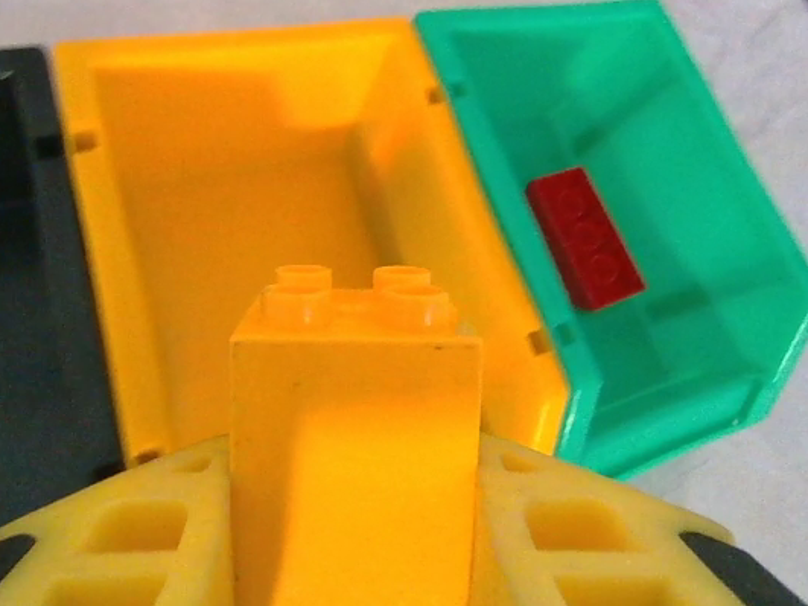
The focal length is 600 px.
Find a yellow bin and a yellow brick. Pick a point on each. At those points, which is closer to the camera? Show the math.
Yellow bin: at (238, 40), depth ≈ 19.3 cm
Yellow brick: at (355, 457), depth ≈ 7.4 cm
Compare the depths: 7.4 < 19.3
Answer: yellow brick
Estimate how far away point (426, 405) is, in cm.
7.3
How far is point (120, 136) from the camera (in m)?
0.205
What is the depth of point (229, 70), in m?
0.199
